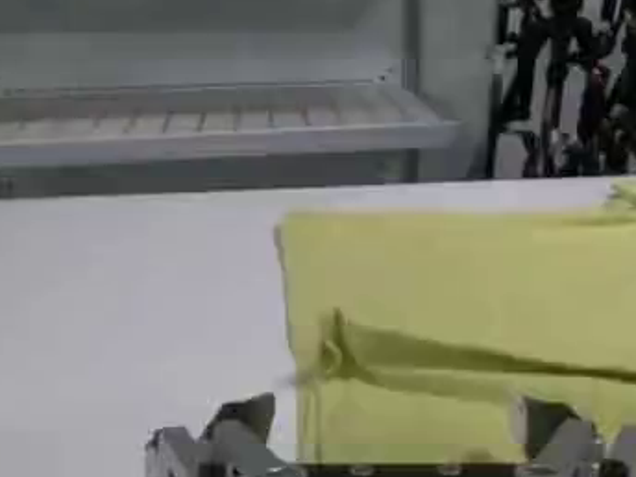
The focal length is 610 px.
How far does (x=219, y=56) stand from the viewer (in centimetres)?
127.2

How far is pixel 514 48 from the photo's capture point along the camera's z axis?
4.067ft

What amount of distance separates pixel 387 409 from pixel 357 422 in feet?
0.051

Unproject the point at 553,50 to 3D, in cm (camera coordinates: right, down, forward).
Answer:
(43.1, -34.3, 109.8)

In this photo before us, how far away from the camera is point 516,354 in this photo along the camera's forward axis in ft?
0.984

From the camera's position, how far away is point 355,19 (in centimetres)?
126.7

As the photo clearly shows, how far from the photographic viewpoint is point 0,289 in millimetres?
384

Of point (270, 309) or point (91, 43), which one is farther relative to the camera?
point (91, 43)

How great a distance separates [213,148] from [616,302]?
0.736 m

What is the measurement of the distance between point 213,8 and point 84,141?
44.1cm

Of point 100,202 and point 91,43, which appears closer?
point 100,202

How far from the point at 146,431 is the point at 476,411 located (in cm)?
14.3

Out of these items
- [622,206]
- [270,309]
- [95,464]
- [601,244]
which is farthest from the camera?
[622,206]

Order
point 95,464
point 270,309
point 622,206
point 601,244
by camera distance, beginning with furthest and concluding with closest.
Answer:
point 622,206
point 601,244
point 270,309
point 95,464

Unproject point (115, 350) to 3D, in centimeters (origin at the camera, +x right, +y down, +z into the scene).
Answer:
(-10.4, 5.8, 32.0)

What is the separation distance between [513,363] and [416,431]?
6.9 cm

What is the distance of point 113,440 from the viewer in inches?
10.13

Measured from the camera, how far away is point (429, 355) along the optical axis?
0.975 feet

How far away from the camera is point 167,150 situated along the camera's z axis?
0.967 meters

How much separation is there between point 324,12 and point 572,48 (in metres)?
0.492

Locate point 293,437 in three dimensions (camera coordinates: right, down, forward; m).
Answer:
(-0.010, 0.084, 0.256)

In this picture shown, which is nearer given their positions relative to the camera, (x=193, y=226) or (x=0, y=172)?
(x=193, y=226)

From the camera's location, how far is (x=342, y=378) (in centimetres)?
29.2
